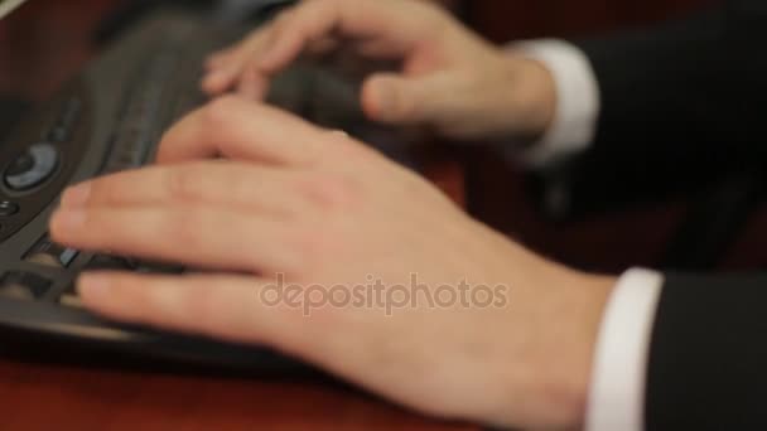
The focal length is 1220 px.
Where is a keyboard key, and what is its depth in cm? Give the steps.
Position in the image: (51, 253)
Edges: (28, 252), (76, 256)
Size in the image = √((76 - 28)² + (256 - 252)²) = 48 px
Physical size ≈ 2.0 cm
Depth = focal length × physical size / size in the image = 1220 × 2.0 / 48 = 50.8 cm
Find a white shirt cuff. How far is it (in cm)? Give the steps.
Position in the image: (568, 102)
Edges: (564, 40), (564, 156)
Size in the image = 156 - 40 = 116 px
Physical size ≈ 6.5 cm
Depth = focal length × physical size / size in the image = 1220 × 6.5 / 116 = 68.4 cm
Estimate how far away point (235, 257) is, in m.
0.477
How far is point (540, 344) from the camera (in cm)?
48.4
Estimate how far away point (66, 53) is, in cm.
73.2
